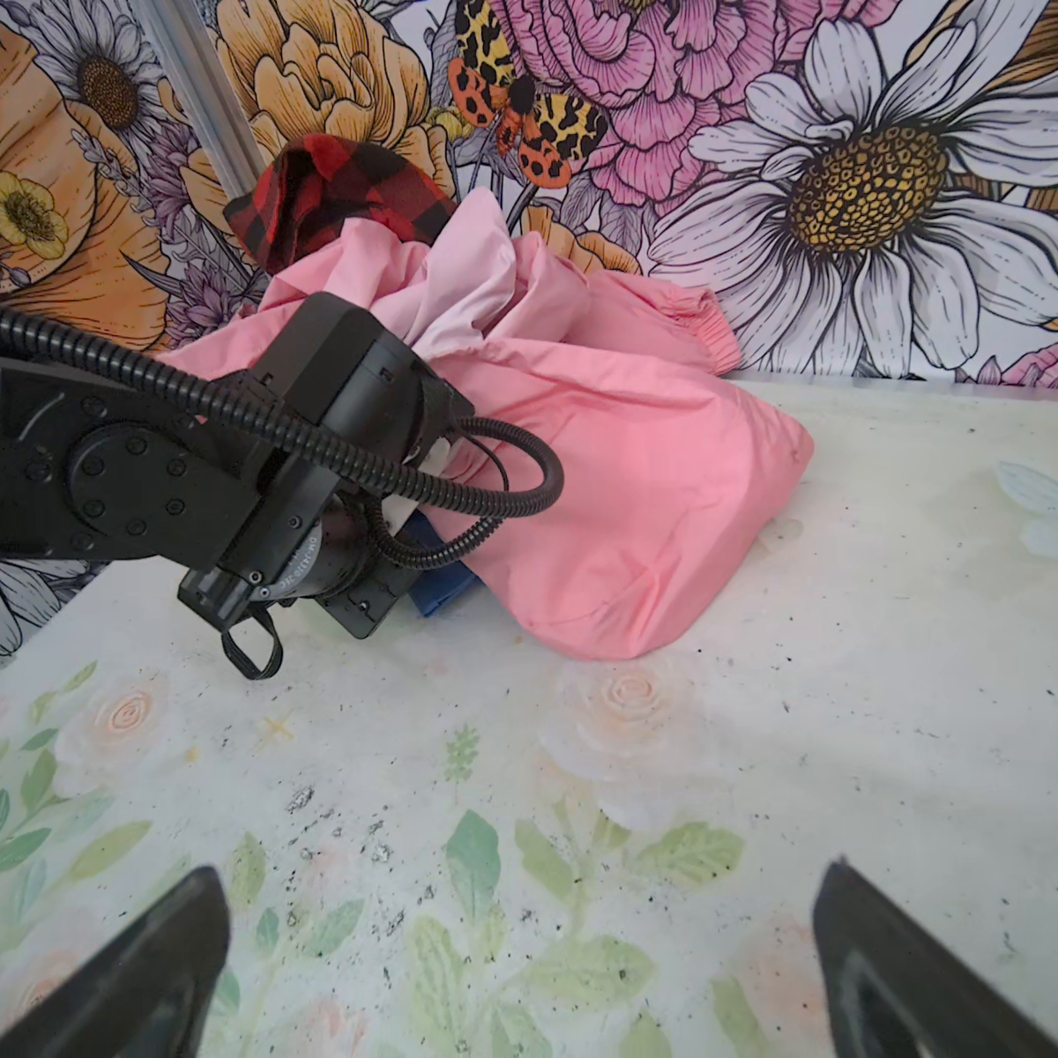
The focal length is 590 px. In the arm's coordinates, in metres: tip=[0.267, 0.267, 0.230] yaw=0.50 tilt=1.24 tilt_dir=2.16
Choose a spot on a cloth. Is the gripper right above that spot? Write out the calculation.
Cloth: at (445, 592)
Spot straight below the gripper: below the picture
Gap right in the picture: about -0.105 m
Gap up in the picture: about 0.259 m
Picture right, in the arm's axes = (cos(yaw), sin(yaw)) = (cos(0.50), sin(0.50)) = (0.878, 0.479)
Picture up, in the arm's axes = (-sin(yaw), cos(yaw)) = (-0.479, 0.878)
Move = gap right * picture right + gap up * picture up = -0.105 * (0.878, 0.479) + 0.259 * (-0.479, 0.878) = (-0.216, 0.177) m
Goal = tip + move = (0.267, 0.267) + (-0.216, 0.177) = (0.051, 0.444) m
Distance to move = sqrt((-0.216)^2 + 0.177^2) = 0.279 m
Lined up (within 0.02 m)? 0.279 >= 0.02, so no
